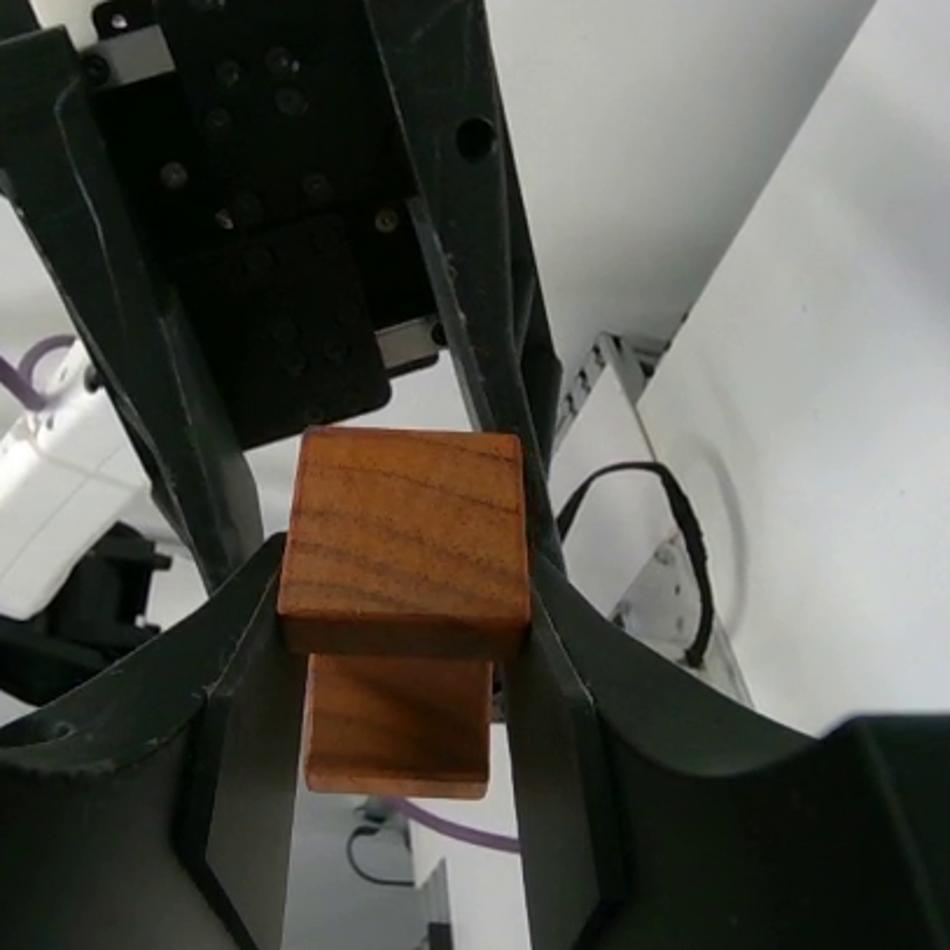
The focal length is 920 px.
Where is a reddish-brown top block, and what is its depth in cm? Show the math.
Pixel: (404, 566)
Edges: (288, 540), (523, 548)
Size in pixels = sqrt((523 - 288)^2 + (548 - 540)^2) = 235 px
True size ≈ 2.9 cm
Depth = focal length * true size / size in pixels = 920 * 2.9 / 235 = 11.4 cm
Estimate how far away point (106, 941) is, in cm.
5.8
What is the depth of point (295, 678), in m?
0.12
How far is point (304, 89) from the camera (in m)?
0.18
